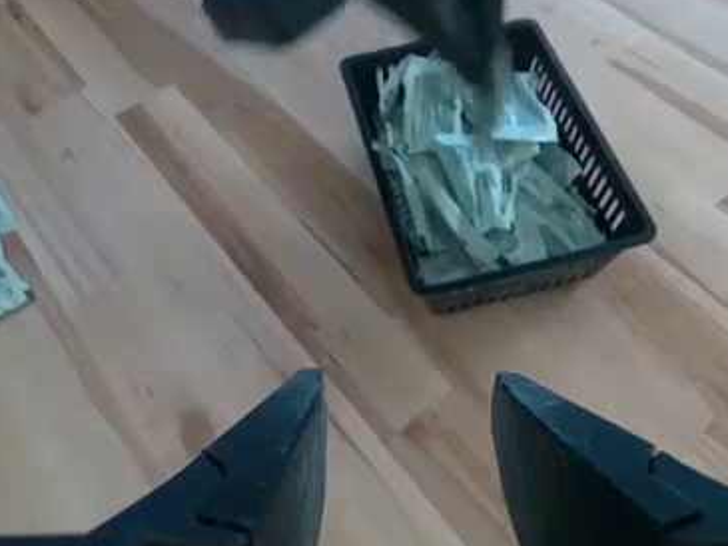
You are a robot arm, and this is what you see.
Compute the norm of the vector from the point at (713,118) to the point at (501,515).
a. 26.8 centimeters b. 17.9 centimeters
a
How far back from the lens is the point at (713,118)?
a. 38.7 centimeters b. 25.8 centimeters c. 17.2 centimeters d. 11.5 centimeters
a
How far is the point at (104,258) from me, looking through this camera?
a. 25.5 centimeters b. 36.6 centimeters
b
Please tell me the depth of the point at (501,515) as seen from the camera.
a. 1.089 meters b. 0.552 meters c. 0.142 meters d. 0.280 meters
d
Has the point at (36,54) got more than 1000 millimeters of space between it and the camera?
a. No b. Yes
a
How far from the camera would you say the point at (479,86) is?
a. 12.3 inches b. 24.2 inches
a
